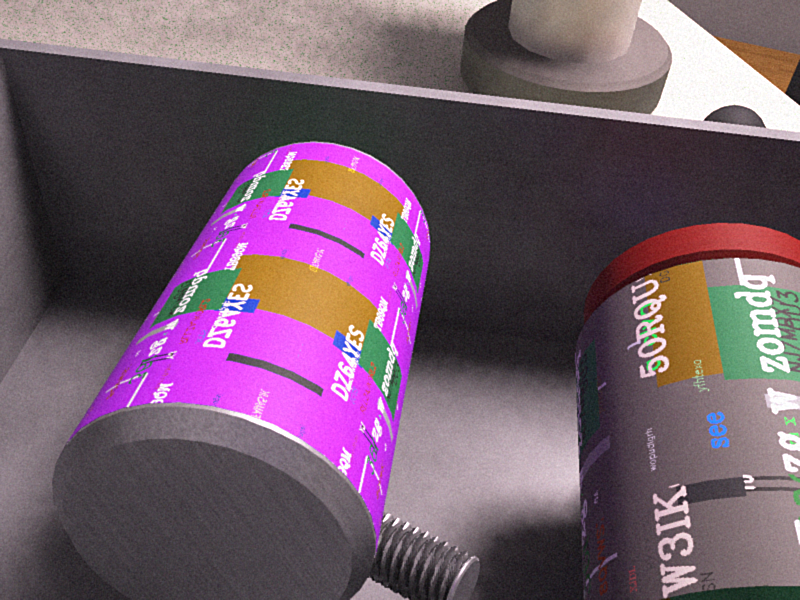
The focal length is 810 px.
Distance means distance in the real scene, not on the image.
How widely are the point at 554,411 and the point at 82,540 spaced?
8.80 inches

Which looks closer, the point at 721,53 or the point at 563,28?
the point at 563,28

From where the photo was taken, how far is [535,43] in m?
0.517

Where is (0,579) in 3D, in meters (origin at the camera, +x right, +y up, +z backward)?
(-0.136, -0.095, -0.277)

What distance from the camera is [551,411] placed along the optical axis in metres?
0.346

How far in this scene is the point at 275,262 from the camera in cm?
18.4

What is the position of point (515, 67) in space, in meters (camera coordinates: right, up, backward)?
(0.072, 0.144, -0.505)

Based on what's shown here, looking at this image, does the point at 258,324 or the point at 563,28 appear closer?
the point at 258,324

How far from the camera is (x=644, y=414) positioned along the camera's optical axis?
0.203 metres

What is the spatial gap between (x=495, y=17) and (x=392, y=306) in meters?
0.413

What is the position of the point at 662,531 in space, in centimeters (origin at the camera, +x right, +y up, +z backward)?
(5.8, -5.1, -18.1)

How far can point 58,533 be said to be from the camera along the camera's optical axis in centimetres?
29.0

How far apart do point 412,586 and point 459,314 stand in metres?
0.164

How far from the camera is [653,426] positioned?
19.9 cm

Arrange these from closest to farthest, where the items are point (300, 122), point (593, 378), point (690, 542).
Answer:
point (690, 542)
point (593, 378)
point (300, 122)

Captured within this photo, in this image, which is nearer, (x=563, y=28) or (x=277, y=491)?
(x=277, y=491)

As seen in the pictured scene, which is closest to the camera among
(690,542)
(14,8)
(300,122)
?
(690,542)

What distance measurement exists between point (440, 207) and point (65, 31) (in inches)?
15.01

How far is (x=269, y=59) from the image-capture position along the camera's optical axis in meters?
0.565

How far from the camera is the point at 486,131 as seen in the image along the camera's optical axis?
0.307m

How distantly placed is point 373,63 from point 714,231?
382mm

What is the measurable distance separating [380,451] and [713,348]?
0.091 meters

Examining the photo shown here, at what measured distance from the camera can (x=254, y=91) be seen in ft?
1.005
